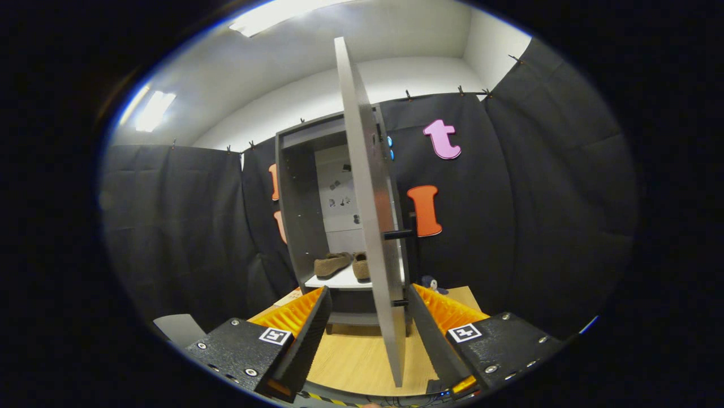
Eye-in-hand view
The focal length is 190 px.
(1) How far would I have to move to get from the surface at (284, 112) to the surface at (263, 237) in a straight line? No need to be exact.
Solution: roughly 1.39 m
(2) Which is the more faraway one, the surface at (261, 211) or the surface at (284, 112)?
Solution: the surface at (284, 112)
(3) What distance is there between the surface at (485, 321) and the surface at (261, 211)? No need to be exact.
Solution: roughly 1.33 m
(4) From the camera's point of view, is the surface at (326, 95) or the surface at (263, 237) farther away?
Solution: the surface at (326, 95)
